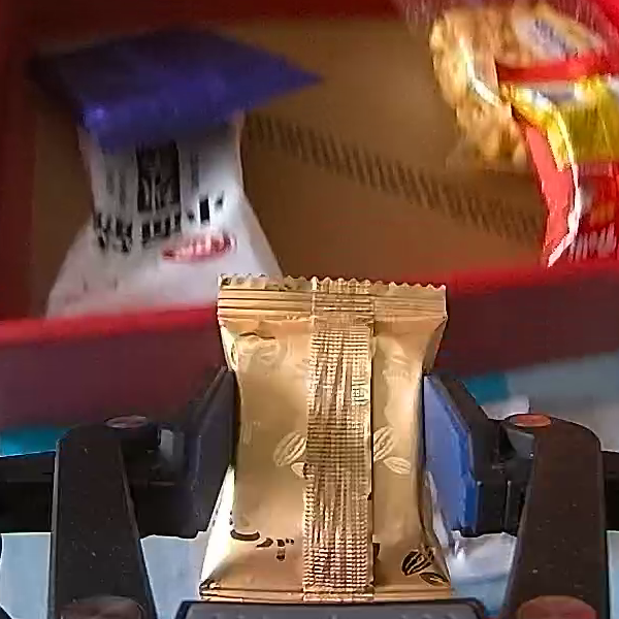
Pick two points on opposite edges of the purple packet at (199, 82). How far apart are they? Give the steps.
Real size ≈ 7.9 cm
Endpoints: (68, 102), (301, 67)
Size in pixels = √((301 − 68)² + (102 − 67)²) = 236 px
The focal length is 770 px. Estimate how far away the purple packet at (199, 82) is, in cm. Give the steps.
Depth = focal length × real size ÷ size in pixels = 770 × 7.9 ÷ 236 = 25.8 cm
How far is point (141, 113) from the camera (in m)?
0.230
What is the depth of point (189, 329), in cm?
18.0
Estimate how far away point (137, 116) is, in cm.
22.8
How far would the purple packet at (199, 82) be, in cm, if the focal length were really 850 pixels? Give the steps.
Depth = focal length × real size ÷ size in pixels = 850 × 7.9 ÷ 236 = 28.5 cm
